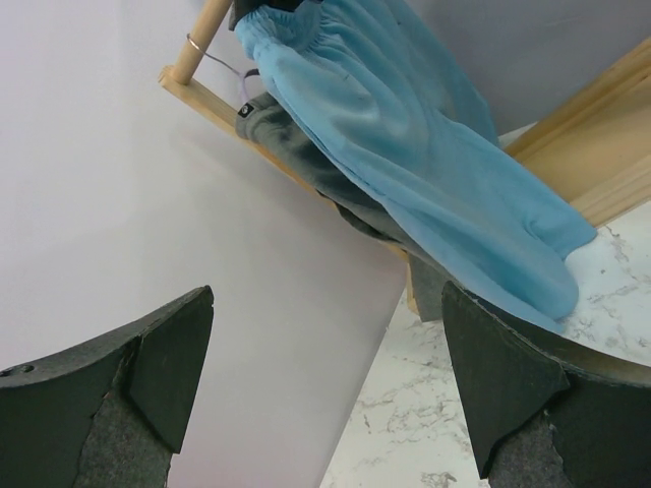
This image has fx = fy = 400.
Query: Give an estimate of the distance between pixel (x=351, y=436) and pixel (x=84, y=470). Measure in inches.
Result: 28.5 in
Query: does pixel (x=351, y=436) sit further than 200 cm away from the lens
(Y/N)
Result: N
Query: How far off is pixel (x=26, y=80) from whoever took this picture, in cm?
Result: 58.2 cm
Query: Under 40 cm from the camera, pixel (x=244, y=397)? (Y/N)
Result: N
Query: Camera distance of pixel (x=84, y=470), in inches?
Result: 2.9 in
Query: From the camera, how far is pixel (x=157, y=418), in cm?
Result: 10.0 cm
